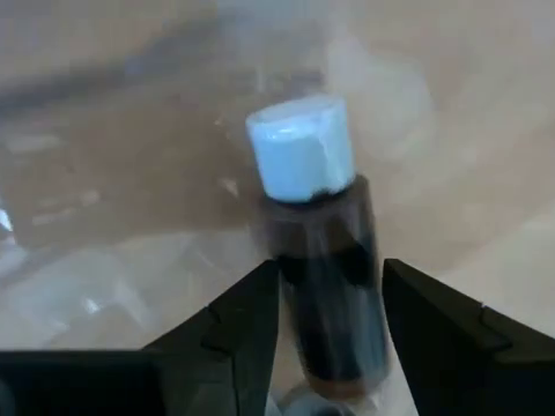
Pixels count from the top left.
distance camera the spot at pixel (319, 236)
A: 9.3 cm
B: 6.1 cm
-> A
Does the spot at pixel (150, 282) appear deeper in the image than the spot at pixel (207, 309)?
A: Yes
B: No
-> A
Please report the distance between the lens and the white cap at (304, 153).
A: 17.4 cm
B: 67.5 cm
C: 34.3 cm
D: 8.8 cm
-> D
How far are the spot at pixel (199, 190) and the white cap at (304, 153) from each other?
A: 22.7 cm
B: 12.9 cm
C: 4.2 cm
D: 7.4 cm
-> C
